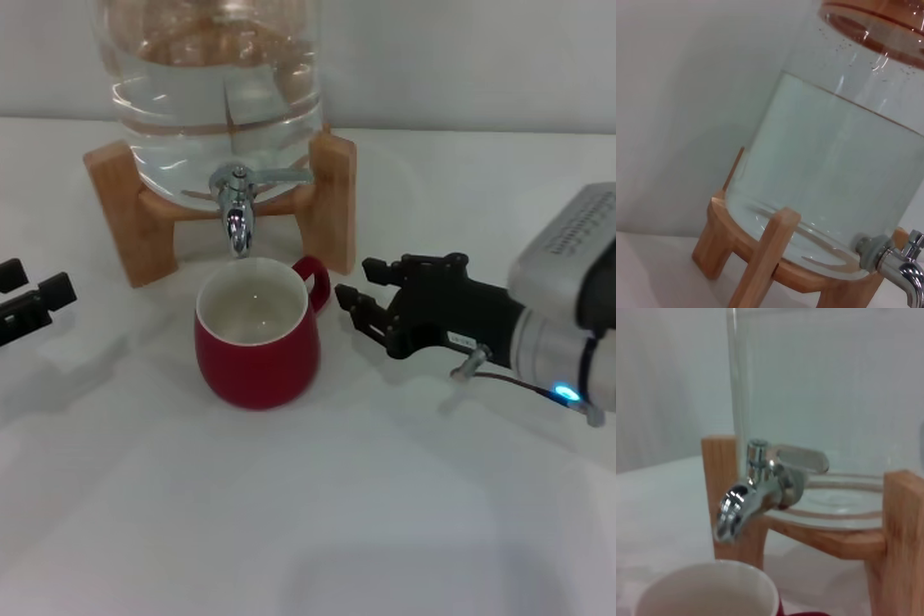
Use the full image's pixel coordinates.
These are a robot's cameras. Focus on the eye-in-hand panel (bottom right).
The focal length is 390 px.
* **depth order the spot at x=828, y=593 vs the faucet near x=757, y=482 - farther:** spot at x=828, y=593
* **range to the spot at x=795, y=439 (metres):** 0.236
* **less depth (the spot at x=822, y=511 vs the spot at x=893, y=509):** spot at x=893, y=509
